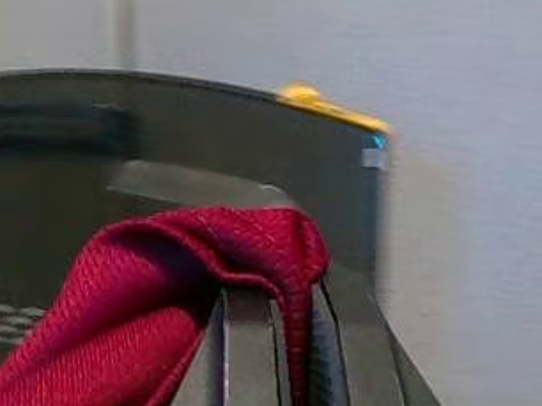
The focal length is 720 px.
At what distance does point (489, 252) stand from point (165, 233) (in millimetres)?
425

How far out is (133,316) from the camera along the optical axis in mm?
93

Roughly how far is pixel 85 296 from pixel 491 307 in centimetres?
43.6

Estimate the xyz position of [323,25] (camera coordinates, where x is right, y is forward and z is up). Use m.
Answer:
(0.037, 0.517, 0.128)

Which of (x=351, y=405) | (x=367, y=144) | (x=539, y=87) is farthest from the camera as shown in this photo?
(x=539, y=87)

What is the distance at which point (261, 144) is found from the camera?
37.9 centimetres

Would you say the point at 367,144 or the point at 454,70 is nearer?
the point at 367,144

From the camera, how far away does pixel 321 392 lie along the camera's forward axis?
3.29 inches

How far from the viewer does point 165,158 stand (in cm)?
39.3

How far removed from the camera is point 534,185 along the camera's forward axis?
18.92 inches

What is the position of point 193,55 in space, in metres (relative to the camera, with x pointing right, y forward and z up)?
(-0.060, 0.545, 0.114)

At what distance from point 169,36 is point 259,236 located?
0.479 m

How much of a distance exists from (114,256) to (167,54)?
1.568 ft

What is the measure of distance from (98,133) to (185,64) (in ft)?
0.539

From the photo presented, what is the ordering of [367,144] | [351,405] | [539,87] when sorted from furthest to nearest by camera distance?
[539,87] > [367,144] > [351,405]

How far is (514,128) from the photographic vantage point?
484 mm

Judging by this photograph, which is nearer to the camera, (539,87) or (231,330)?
(231,330)

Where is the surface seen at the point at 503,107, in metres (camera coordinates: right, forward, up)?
(0.153, 0.485, 0.064)

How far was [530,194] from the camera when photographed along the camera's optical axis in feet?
1.579

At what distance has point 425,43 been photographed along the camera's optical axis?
0.498 m

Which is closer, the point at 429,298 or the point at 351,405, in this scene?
the point at 351,405

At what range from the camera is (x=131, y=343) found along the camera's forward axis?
0.292 ft
